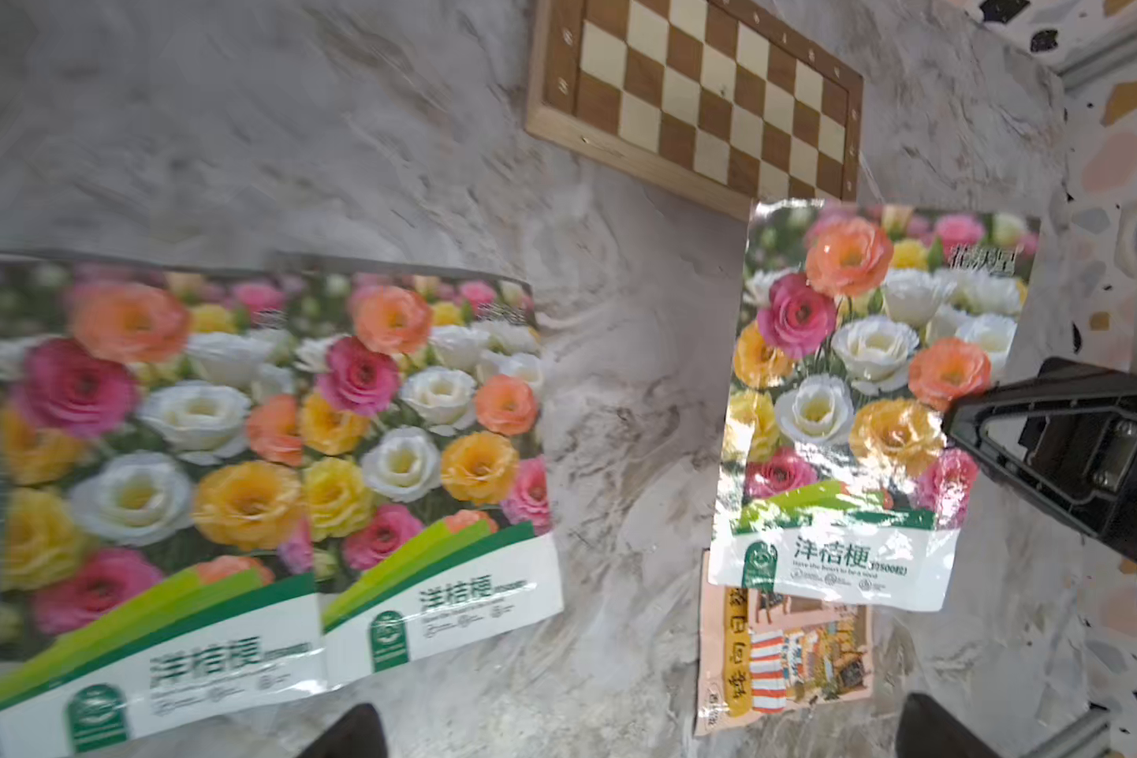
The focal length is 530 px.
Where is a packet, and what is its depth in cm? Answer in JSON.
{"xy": [883, 295], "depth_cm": 21.8}
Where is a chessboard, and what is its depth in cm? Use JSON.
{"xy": [678, 84], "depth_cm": 30.8}
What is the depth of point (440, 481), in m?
0.262
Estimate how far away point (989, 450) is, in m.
0.227
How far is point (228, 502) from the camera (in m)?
0.218
